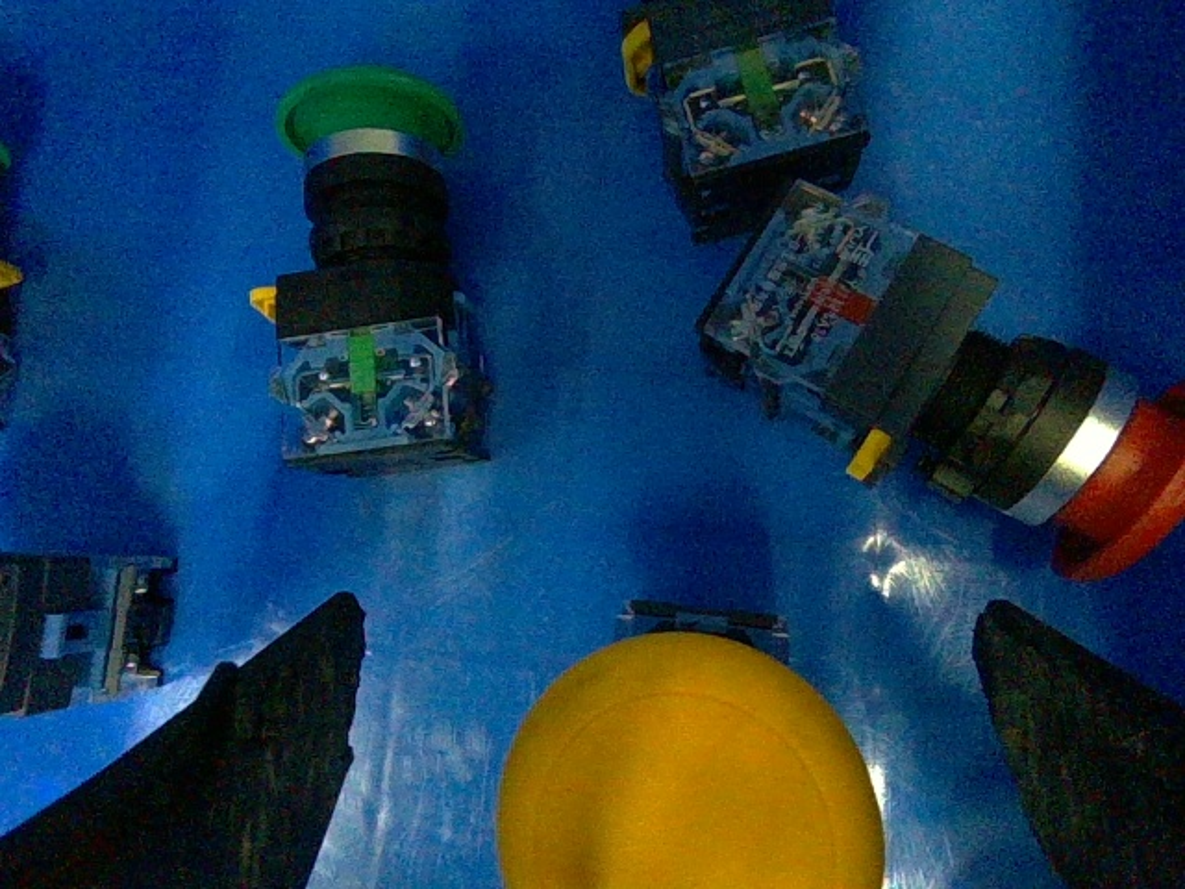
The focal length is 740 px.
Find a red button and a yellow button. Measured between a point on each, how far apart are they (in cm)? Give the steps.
Red button: at (1134, 484), depth ≈ 10.9 cm
Yellow button: at (689, 776), depth ≈ 7.1 cm
Offset in the image plane ≈ 7.6 cm
Depth offset = 10.9 - 7.1 = 3.8 cm
Straight-line distance = sqrt(offset in the image plane^2 + depth offset^2) = sqrt(7.6^2 + 3.8^2) = 8.5 cm
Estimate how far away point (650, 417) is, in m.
0.157
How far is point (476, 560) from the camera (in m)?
0.158
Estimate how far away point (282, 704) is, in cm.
7.8
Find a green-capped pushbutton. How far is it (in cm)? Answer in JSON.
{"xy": [371, 121], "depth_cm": 14.6}
